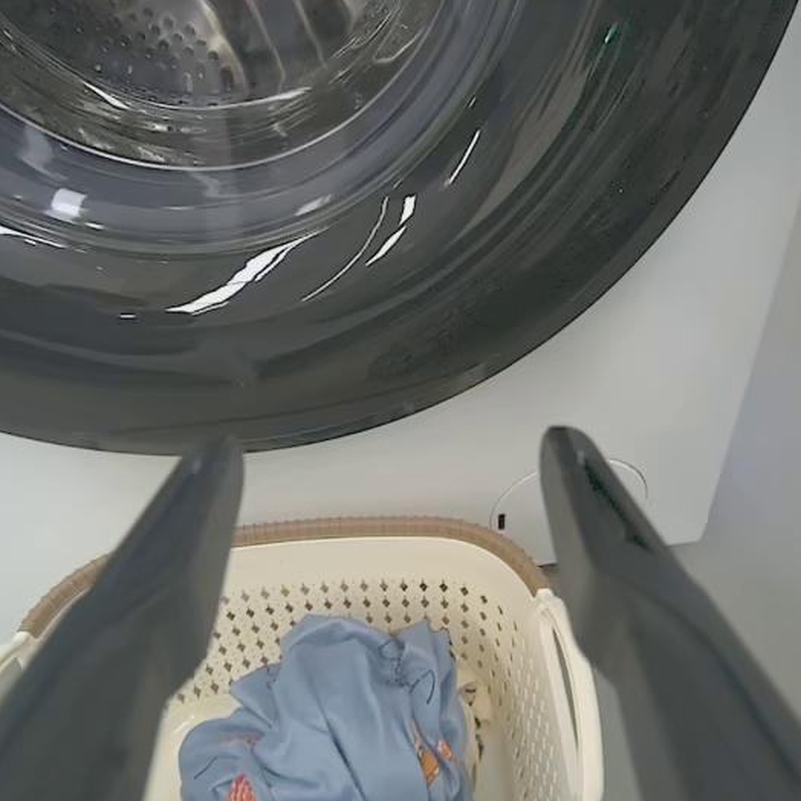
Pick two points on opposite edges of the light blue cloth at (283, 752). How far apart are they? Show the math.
Real size ~ 14.3 cm
Opposite edges: (181, 752), (462, 752)
Apparent size = 462 - 181 = 281 px
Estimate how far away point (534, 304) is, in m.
0.332
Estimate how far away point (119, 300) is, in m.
0.334
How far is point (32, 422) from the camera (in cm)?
35.0
